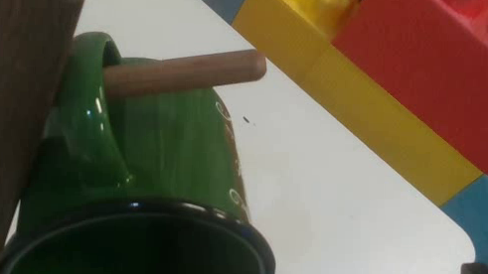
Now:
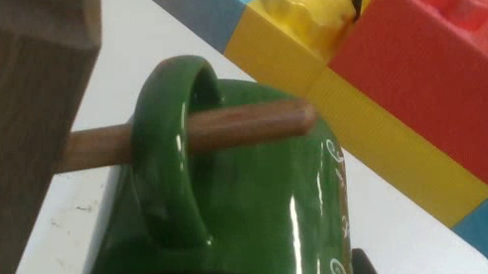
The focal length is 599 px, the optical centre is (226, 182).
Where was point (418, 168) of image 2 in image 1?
[411, 147]
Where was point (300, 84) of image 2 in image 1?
[304, 60]
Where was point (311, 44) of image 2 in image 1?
[317, 20]
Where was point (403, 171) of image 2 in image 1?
[396, 149]
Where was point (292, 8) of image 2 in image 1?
out of view
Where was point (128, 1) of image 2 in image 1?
out of view
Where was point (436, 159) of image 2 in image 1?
[429, 139]
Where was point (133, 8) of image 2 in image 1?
out of view
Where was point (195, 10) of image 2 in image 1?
out of view
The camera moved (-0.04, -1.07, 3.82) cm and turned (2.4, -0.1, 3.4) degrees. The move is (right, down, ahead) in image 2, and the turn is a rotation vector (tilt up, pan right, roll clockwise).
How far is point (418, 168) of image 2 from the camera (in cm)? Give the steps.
Match in image 1: (411, 147)
Lens distortion: small
With the camera's turn undone = (411, 147) rotated by (-2.4, 0.1, -3.4) degrees = (410, 161)
Parallax in x = 410 − 418 = -8 px, too small to triangulate
Estimated depth ≈ 89.1 cm
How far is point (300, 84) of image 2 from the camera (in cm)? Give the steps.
Match in image 1: (304, 60)
Lens distortion: small
With the camera's turn undone = (304, 60) rotated by (-2.4, 0.1, -3.4) degrees = (298, 81)
Parallax in y = 81 − 84 = -3 px, too small to triangulate
Estimated depth ≈ 91.1 cm
